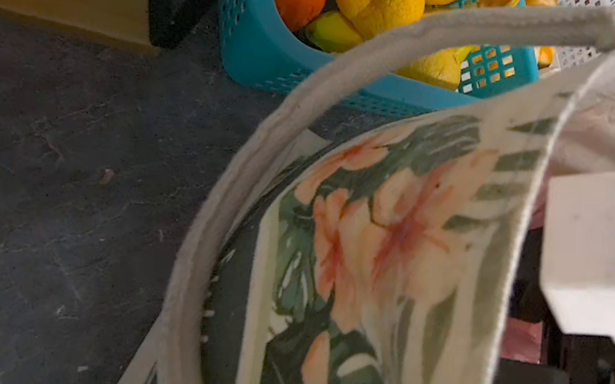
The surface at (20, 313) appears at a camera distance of 0.279 m.
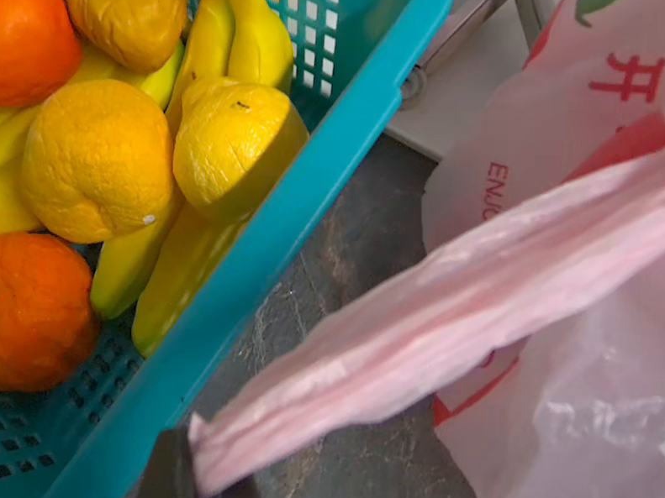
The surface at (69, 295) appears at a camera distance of 0.230 m.
